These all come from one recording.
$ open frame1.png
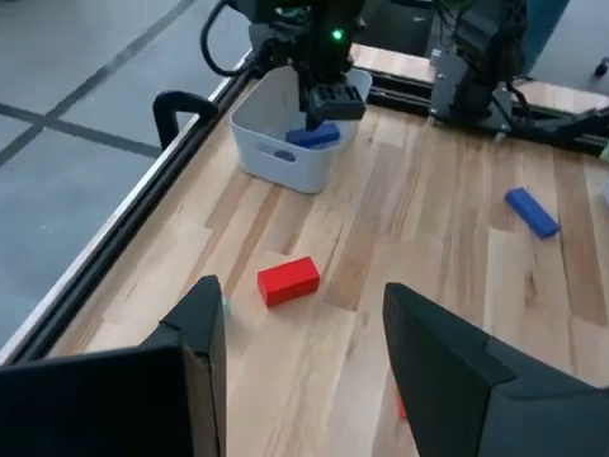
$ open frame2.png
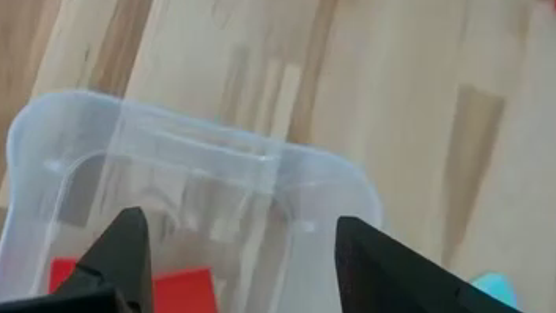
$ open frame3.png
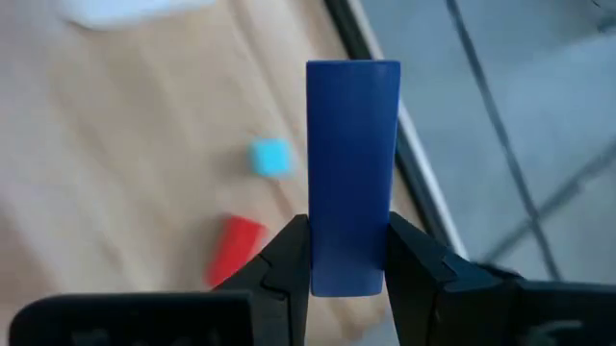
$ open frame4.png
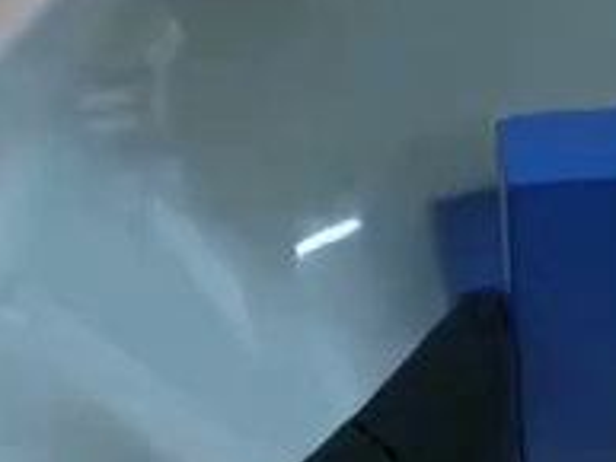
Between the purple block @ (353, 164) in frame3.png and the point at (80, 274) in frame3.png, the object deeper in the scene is the point at (80, 274) in frame3.png.
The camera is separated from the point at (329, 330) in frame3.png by 32 centimetres.
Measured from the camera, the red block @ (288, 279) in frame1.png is 43 centimetres away.
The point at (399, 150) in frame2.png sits 29 centimetres from the camera.
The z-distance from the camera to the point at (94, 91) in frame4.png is 18 centimetres.
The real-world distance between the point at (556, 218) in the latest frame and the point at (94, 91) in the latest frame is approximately 11 centimetres.
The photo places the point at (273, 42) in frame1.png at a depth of 44 centimetres.
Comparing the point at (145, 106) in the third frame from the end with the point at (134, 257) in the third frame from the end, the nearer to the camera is the point at (134, 257) in the third frame from the end.
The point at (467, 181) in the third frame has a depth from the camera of 162 centimetres.
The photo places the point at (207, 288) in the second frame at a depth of 24 centimetres.
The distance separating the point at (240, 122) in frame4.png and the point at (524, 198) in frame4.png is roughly 10 centimetres.
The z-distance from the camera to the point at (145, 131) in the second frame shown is 26 centimetres.
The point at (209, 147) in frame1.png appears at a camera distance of 59 centimetres.
